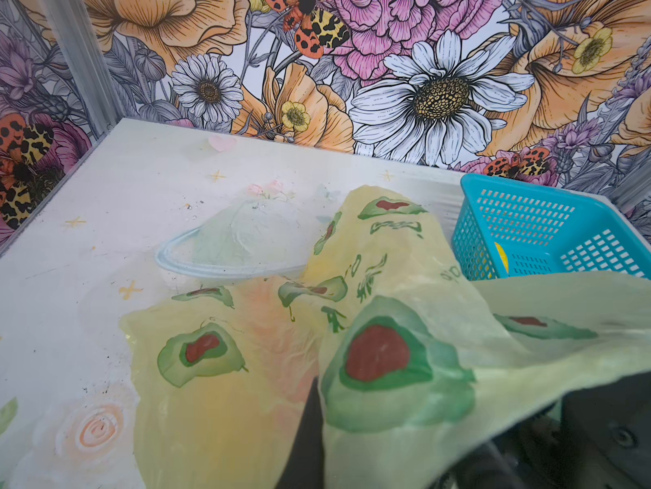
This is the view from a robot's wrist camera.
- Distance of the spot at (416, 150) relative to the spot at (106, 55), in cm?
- About 61 centimeters.
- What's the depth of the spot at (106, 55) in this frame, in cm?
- The spot at (106, 55) sits about 47 centimeters away.
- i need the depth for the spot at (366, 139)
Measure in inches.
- Around 23 inches.
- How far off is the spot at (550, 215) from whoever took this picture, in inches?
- Maybe 18 inches.
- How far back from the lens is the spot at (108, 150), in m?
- I'd estimate 0.46 meters.
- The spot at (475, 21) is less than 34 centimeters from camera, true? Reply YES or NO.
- NO
